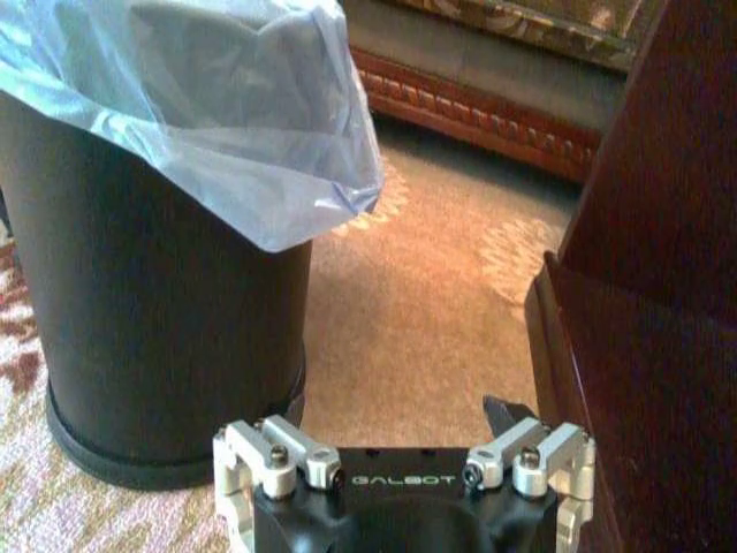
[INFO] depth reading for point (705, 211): 46 cm
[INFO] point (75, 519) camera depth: 26 cm
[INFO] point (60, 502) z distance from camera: 27 cm
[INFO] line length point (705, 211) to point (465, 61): 48 cm
